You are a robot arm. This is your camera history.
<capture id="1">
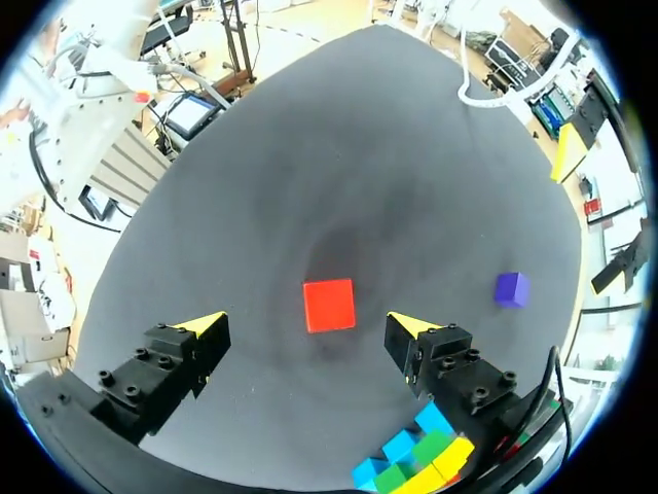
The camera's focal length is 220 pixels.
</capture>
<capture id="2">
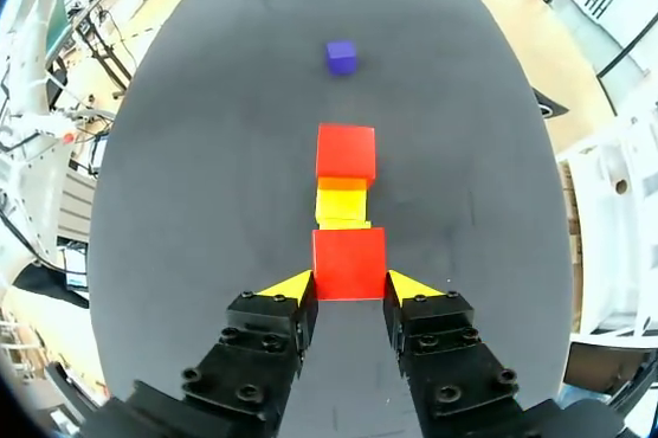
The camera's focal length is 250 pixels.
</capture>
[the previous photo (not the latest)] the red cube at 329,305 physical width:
1.2 inches
